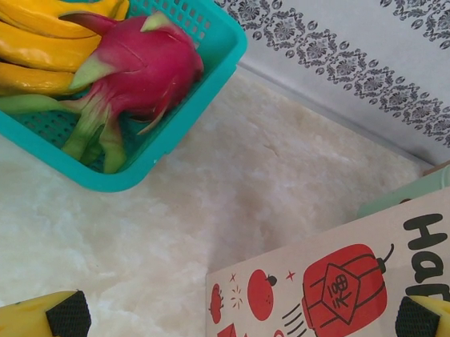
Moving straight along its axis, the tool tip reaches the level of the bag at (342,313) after 0.054 meters.
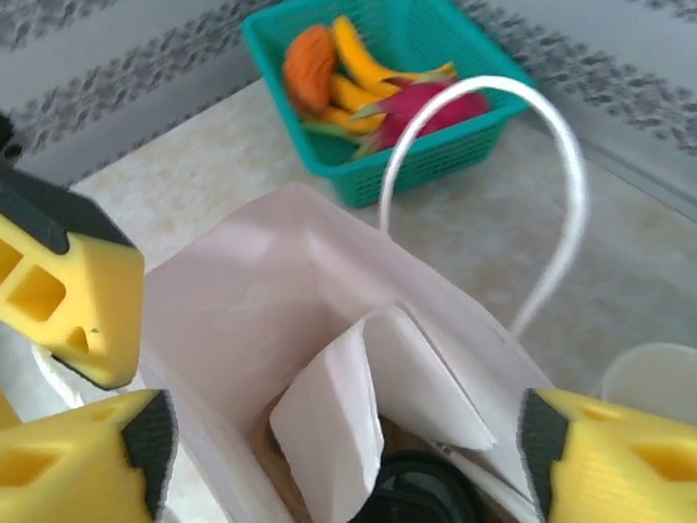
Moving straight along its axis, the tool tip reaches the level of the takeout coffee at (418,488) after 0.127 meters.
